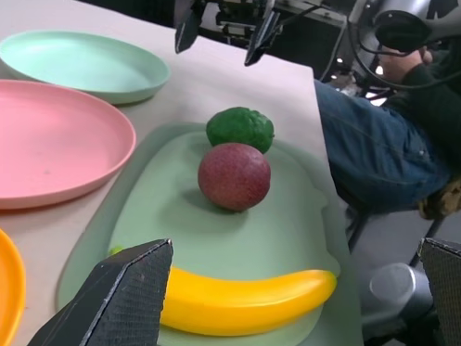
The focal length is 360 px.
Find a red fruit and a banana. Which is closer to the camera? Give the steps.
Red fruit: pixel (233, 173), depth ~ 29.8 cm
Banana: pixel (202, 305), depth ~ 20.5 cm
Comparison: 20.5 < 29.8
Answer: banana
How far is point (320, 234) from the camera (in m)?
0.327
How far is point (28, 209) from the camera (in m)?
0.265
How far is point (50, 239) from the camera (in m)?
0.249
